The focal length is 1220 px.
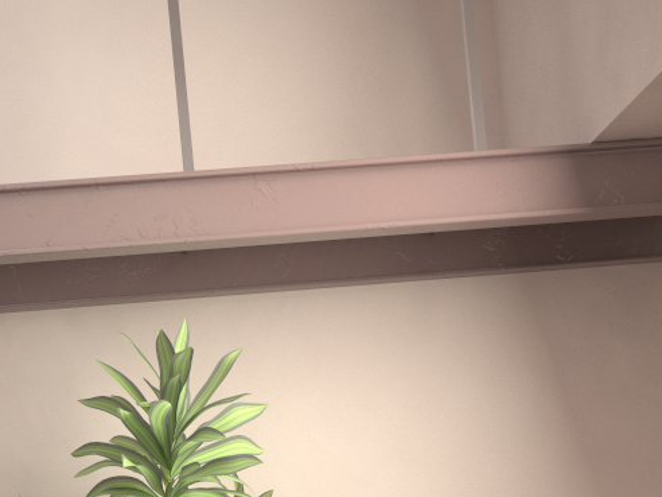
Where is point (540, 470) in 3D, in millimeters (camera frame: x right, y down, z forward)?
(748, 775, 4333)

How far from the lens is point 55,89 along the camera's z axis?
4552mm

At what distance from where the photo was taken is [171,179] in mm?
3673

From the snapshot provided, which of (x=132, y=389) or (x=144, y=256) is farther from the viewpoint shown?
(x=144, y=256)

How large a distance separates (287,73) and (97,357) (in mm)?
1246

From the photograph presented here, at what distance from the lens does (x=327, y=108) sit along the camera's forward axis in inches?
184

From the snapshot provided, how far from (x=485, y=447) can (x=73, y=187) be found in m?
1.70

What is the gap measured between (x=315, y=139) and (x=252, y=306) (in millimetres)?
675

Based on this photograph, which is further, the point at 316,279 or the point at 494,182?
the point at 316,279

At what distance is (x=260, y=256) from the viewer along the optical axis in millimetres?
4380

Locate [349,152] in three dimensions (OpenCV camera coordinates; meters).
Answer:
(0.06, -0.33, 4.64)

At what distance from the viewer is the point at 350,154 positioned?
15.2ft

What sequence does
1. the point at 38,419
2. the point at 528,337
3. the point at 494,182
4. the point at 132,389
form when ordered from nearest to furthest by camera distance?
the point at 132,389 < the point at 494,182 < the point at 38,419 < the point at 528,337

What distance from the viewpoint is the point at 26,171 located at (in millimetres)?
4462

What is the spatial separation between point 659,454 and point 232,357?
1703 millimetres

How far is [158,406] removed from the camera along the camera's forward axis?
3418 millimetres

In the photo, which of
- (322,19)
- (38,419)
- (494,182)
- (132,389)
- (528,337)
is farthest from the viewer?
(322,19)

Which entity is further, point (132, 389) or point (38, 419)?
point (38, 419)

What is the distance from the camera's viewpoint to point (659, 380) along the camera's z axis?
14.7 ft

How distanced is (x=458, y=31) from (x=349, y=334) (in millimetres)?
1203

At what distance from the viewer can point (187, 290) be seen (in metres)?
4.32

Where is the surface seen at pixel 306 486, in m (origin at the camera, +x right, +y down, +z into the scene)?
(-0.08, 0.81, 4.21)

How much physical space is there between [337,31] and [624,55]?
55.4 inches
